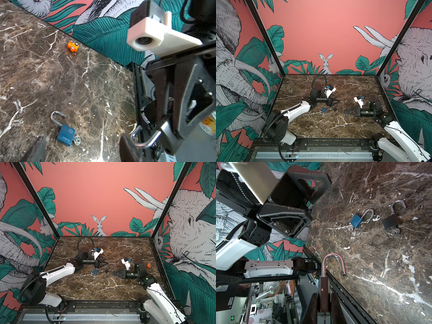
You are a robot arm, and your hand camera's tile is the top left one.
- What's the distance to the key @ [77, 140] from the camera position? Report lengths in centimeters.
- 30.2 centimeters
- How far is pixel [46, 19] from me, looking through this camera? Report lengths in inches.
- 23.6 inches
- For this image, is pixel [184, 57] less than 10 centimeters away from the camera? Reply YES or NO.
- NO
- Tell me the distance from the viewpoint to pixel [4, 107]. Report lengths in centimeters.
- 24.9 centimeters
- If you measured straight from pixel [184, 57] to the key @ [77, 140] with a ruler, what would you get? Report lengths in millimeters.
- 261 millimeters
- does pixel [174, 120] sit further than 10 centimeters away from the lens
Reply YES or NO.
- YES
